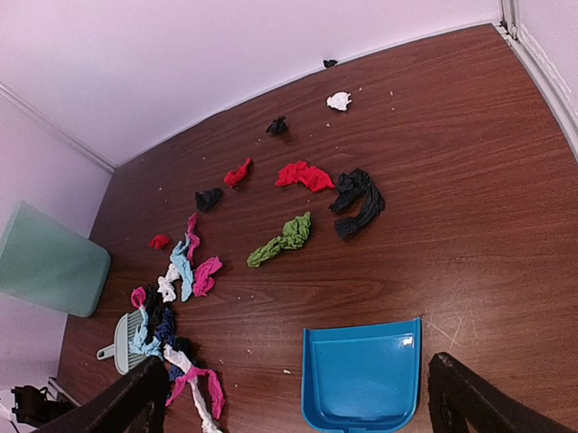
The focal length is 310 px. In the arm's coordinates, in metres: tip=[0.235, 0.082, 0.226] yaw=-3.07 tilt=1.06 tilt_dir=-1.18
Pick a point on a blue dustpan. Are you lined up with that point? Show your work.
Blue dustpan: at (359, 388)
Going straight down, the gripper lands at: (409, 375)
Offset right in the picture ≈ -0.052 m
Offset up in the picture ≈ -0.008 m
Picture right, in the arm's axes = (cos(yaw), sin(yaw)) = (cos(-3.07), sin(-3.07)) = (-0.997, -0.072)
Picture up, in the arm's axes = (-sin(yaw), cos(yaw)) = (0.072, -0.997)
Move = offset right × picture right + offset up × picture up = -0.052 × (-0.997, -0.072) + (-0.008) × (0.072, -0.997) = (0.051, 0.012) m
New position = tip + move = (0.235, 0.082) + (0.051, 0.012) = (0.286, 0.094) m
Distance to move = √(0.051² + 0.012²) = 0.052 m
Lined up (within 0.02 m)? 0.052 ≥ 0.02, so no
